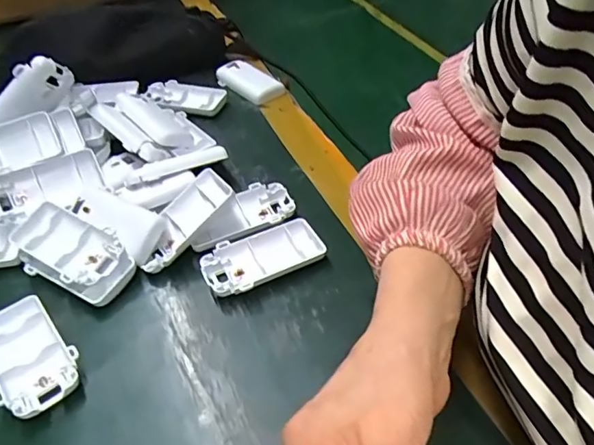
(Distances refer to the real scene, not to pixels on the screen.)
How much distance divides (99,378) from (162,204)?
0.160 metres

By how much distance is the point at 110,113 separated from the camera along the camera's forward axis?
0.522 m

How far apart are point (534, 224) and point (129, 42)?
55.7cm

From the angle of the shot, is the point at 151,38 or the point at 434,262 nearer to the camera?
the point at 434,262

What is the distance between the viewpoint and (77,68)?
604 millimetres

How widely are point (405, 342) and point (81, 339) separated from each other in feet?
0.838

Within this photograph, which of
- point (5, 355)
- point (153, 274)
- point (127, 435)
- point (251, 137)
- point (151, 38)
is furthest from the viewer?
point (151, 38)

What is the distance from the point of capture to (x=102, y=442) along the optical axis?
0.321 metres

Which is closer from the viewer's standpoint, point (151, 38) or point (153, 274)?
point (153, 274)

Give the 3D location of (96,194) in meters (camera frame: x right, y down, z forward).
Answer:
(-0.174, -0.024, 0.449)

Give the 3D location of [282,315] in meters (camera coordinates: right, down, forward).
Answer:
(-0.010, 0.069, 0.377)

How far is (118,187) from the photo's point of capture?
18.36 inches

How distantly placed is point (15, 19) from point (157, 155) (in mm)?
590

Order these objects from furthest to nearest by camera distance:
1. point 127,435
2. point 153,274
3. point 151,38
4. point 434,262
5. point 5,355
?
point 151,38 → point 153,274 → point 5,355 → point 127,435 → point 434,262

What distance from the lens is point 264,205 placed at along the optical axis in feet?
1.515

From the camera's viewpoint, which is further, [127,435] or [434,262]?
[127,435]

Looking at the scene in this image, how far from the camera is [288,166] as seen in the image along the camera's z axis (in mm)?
508

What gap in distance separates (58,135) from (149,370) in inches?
9.77

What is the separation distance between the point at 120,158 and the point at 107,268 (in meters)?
0.153

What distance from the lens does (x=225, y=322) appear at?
0.380 meters

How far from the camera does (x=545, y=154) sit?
0.812 feet

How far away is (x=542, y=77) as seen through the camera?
0.732 feet

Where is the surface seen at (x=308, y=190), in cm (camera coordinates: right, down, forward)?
(1.1, -3.0, 48.3)
